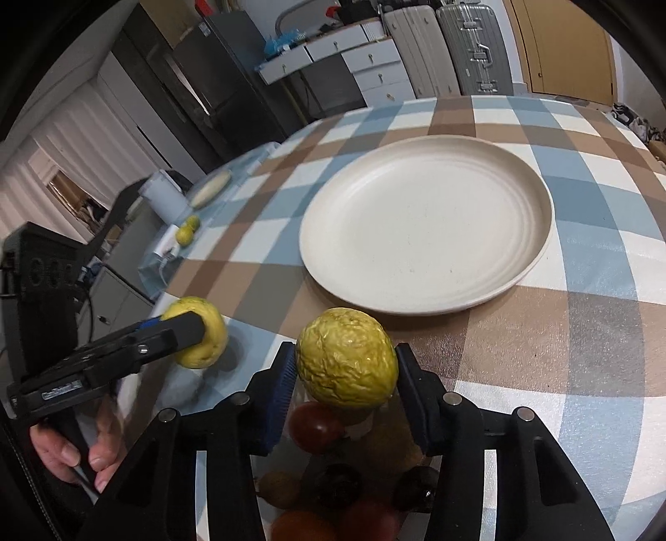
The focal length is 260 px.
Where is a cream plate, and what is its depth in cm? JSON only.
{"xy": [431, 224], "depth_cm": 18.4}
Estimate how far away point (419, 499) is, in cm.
7.7
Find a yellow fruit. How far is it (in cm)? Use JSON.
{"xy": [345, 361], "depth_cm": 9.3}
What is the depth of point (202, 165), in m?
2.35
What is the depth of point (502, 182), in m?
0.17
